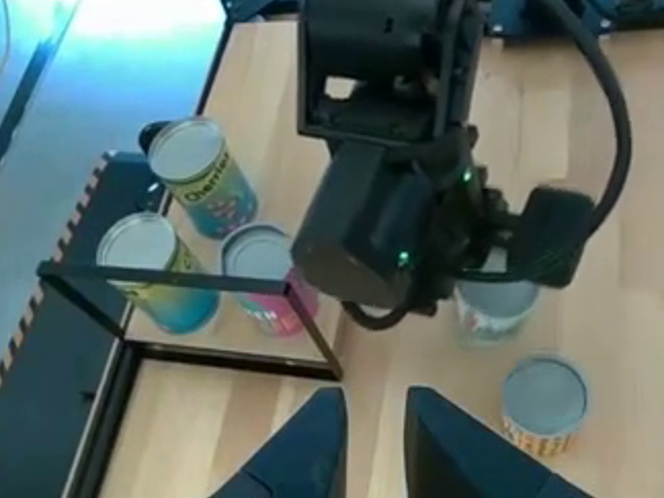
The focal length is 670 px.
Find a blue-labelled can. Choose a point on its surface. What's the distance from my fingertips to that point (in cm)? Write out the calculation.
Where the fingertips would meet: at (370, 415), depth: about 11.0 cm
Blue-labelled can: at (191, 160), depth: about 56.2 cm
Ahead = object depth - fingertip depth = 56.2 - 11.0 = 45.2 cm
Right of the fingertips: about -11.0 cm
Down from the fingertips: about -13.7 cm
Total distance = sqrt(ahead^2 + right^2 + down^2) = sqrt(45.2^2 + (-11.0)^2 + (-13.7)^2) = 48.5 cm
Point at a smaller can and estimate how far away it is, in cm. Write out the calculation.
Location: (546, 394)
Edges: (503, 405), (587, 405)
Size in pixels = 587 - 503 = 84 px
Actual size: about 6.0 cm
Depth = focal length * actual size / size in pixels = 670 * 6.0 / 84 = 47.9 cm
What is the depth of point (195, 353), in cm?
61.8
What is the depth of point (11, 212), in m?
2.040
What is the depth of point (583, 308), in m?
0.567
